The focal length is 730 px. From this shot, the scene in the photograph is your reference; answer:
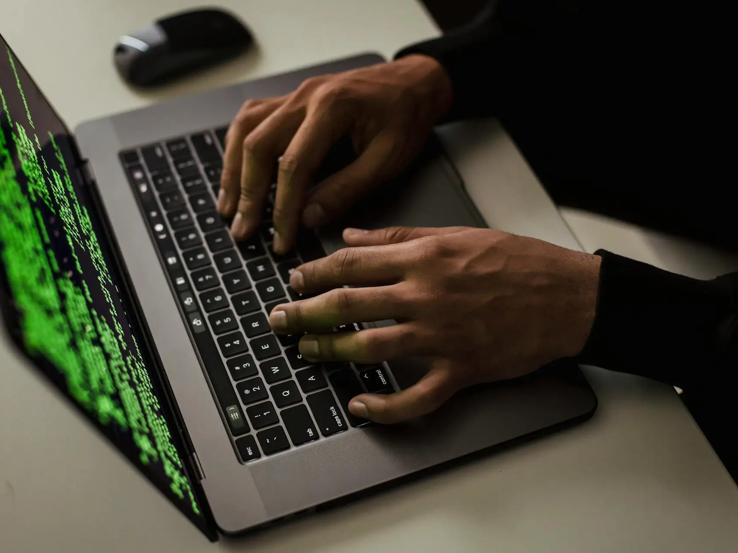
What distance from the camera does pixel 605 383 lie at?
671 mm

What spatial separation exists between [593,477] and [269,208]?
41 cm

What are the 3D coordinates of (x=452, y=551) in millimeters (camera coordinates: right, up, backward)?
(65, -216, -572)

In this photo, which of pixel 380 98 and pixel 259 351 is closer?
pixel 259 351

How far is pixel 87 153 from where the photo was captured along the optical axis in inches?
30.3

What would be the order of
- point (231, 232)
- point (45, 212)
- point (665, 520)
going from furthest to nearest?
point (231, 232), point (665, 520), point (45, 212)

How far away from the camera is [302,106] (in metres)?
0.78

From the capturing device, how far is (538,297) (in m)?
0.66

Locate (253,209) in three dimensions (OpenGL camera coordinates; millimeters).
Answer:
(-117, 67, -730)

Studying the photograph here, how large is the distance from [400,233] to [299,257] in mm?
104

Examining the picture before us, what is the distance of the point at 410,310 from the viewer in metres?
0.64

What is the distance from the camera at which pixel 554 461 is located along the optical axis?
2.03 ft

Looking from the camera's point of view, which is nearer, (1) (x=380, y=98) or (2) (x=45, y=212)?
(2) (x=45, y=212)

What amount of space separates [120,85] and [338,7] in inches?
11.8

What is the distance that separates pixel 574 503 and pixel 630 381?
137 mm

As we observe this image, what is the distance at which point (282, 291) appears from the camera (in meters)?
0.70

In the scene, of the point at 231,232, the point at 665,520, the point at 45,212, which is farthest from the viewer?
the point at 231,232

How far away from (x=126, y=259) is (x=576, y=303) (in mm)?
429

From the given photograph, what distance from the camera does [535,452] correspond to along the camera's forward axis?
625 mm

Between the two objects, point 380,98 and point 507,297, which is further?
point 380,98

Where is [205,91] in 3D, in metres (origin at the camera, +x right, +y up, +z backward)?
(-0.19, 0.22, -0.85)

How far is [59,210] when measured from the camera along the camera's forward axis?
552 millimetres

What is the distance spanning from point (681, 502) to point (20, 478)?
0.55 meters
